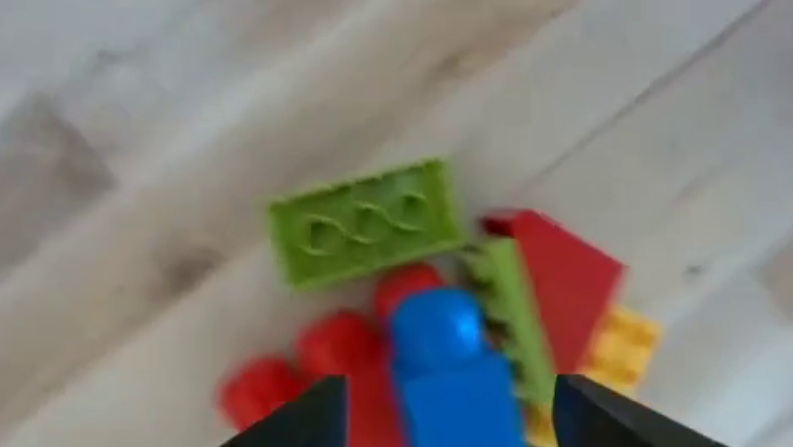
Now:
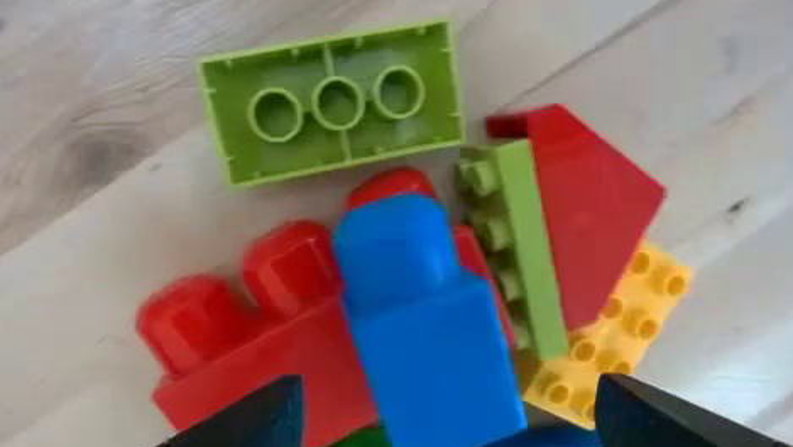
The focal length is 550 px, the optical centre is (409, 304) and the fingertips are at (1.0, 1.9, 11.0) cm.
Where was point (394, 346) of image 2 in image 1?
[421, 405]
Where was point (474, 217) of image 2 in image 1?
[479, 298]
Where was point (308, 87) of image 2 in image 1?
[346, 214]
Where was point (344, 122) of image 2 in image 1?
[373, 237]
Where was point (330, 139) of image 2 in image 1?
[364, 250]
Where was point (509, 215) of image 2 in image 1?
[505, 296]
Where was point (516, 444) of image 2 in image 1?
out of view
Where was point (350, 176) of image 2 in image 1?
[376, 273]
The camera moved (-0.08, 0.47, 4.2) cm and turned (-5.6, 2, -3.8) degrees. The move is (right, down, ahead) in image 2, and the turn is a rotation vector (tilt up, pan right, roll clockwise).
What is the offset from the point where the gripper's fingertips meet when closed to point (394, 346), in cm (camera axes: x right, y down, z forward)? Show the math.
Same point in image 1: (421, 405)
Lens distortion: small
With the camera's turn undone = (421, 405) rotated by (5.6, -2, 3.8) degrees = (397, 350)
Disparity in y = 350 − 346 = 4 px, too small to triangulate
Depth ≈ 12.0 cm
Right of the camera = (x − centre x) × depth ÷ focal length = (394 − 409) × 12.0 ÷ 550 = -0.3 cm
Down from the camera = (y − centre y) × depth ÷ focal length = (346 − 304) × 12.0 ÷ 550 = 0.9 cm
Offset = (right, down, depth) − fingertips = (-0.3, 0.9, 12.0) − (1.0, 1.9, 11.0) = (-1.3, -1.0, 1.0) cm
Between the fingers? maybe
